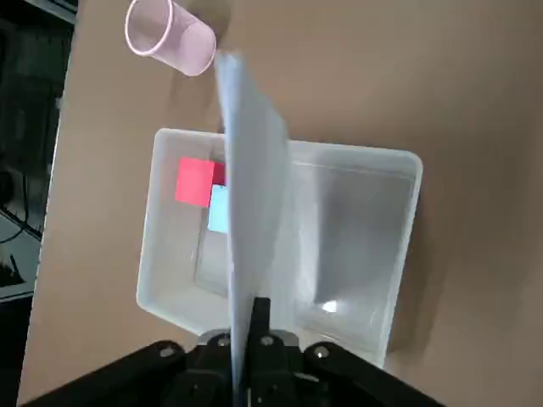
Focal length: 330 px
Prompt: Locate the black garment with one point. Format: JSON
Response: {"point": null}

